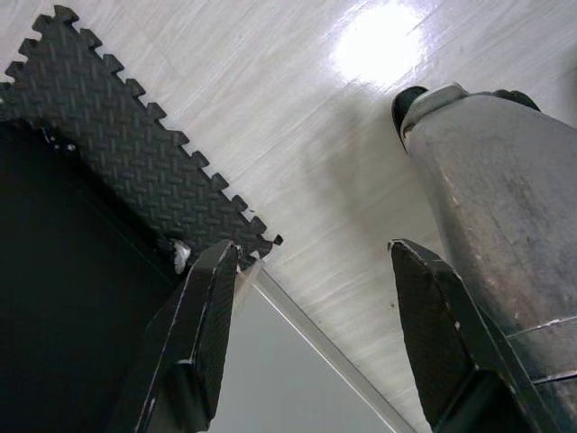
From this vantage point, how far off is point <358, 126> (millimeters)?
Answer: 583
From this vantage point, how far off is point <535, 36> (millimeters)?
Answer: 500
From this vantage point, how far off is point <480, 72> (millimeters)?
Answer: 527
